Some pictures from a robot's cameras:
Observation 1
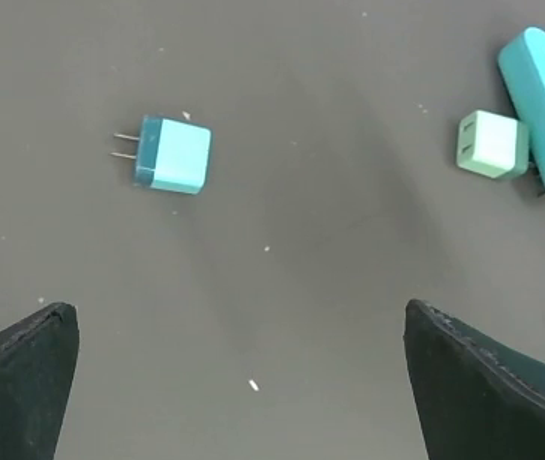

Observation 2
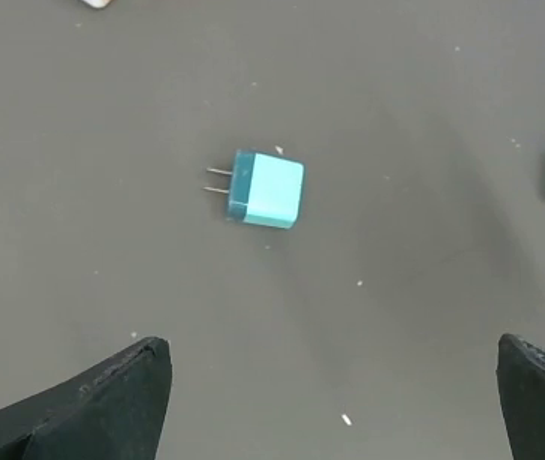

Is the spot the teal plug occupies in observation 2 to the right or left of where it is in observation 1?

right

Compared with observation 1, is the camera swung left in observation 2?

yes

